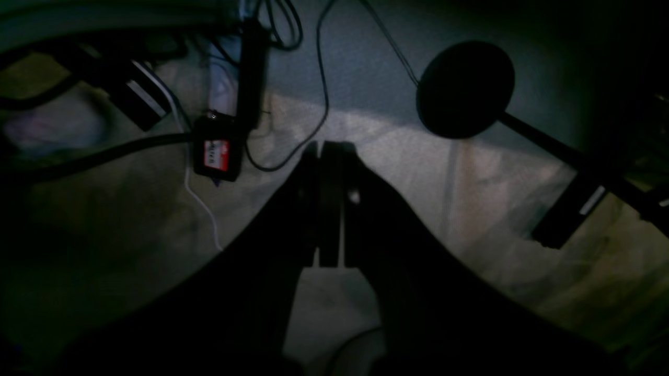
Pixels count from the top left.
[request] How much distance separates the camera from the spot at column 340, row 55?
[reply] The depth is 0.229 m.
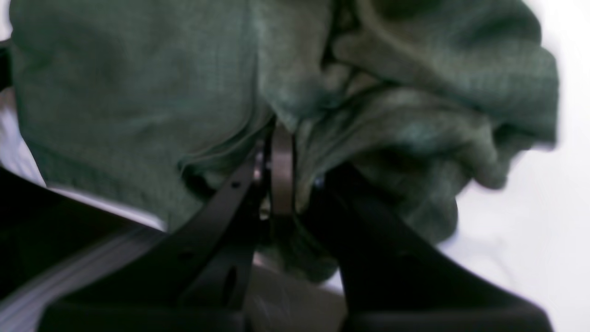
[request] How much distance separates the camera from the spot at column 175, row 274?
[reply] The depth is 0.051 m.
